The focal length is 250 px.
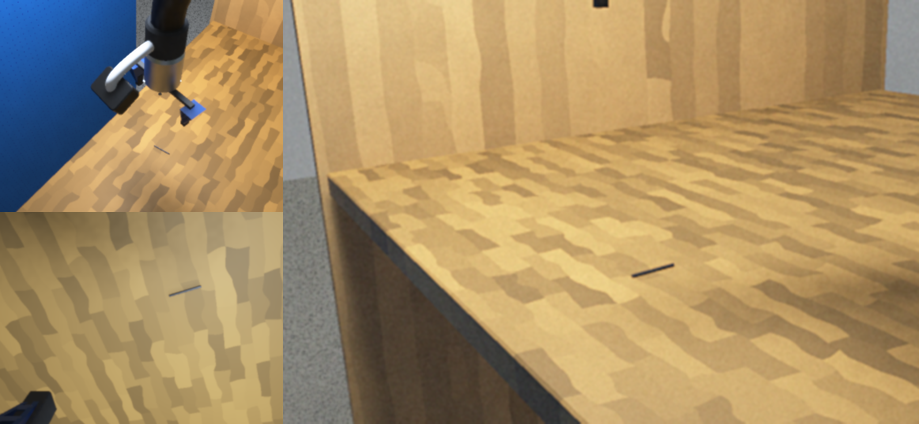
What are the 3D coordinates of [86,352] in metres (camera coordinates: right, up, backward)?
(-0.076, -0.050, -0.362)

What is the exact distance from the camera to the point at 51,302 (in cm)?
33.0

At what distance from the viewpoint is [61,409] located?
0.424m

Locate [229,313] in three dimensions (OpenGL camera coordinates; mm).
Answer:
(113, 6, -308)

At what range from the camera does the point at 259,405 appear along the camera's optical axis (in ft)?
1.237

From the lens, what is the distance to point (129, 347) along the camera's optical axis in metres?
0.350

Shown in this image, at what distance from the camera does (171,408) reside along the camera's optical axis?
399 millimetres

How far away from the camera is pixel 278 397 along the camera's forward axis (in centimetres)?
36.5

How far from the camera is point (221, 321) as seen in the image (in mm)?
315

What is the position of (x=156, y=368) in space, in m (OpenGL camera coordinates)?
(0.023, -0.075, -0.363)

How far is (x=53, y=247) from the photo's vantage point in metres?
0.297

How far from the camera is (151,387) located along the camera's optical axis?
1.251 ft

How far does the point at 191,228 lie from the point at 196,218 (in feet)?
0.035
